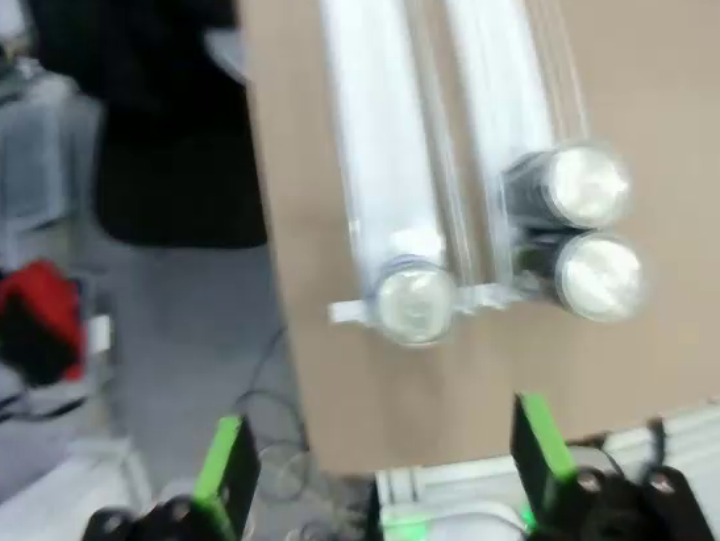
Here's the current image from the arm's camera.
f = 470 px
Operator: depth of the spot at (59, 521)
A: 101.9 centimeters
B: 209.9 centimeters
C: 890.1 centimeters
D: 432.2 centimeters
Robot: A
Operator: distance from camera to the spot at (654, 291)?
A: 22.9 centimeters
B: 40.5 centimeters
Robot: B
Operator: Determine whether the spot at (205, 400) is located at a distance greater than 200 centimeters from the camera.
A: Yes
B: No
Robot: B
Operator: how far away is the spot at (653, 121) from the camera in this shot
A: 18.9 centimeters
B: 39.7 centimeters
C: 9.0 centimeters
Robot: B
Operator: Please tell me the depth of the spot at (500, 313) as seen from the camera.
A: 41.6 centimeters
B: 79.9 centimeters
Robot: A
